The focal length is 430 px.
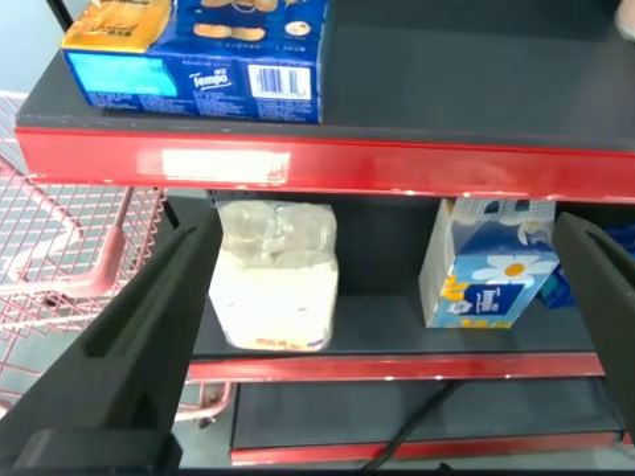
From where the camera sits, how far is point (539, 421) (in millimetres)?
1018

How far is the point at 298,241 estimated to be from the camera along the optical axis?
57.9 cm

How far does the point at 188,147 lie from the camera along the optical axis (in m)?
0.320

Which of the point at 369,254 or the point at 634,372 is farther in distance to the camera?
the point at 369,254

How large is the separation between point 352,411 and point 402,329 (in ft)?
1.535

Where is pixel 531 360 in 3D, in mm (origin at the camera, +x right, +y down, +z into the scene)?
(344, 197, 662)

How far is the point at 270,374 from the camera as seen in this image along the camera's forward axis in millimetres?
693

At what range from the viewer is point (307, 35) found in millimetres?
291

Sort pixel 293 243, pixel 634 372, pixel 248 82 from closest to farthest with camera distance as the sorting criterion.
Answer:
pixel 634 372 → pixel 248 82 → pixel 293 243

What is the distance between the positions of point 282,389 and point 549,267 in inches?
29.76

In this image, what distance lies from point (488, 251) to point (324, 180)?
0.296 m

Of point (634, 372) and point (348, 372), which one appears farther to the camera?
point (348, 372)

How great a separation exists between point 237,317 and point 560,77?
0.487 meters

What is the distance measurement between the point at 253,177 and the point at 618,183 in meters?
0.284

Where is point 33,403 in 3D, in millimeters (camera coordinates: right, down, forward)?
(-45, 27, 72)

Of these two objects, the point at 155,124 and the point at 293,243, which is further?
the point at 293,243

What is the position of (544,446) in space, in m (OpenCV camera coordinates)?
(0.576, 0.531, 1.035)

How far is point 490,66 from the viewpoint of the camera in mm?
362

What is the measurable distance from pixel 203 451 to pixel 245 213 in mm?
782

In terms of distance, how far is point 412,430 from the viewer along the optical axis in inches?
40.19

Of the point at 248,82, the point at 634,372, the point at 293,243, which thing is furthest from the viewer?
the point at 293,243

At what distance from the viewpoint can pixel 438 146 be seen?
313 millimetres

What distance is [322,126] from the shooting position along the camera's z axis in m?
0.317
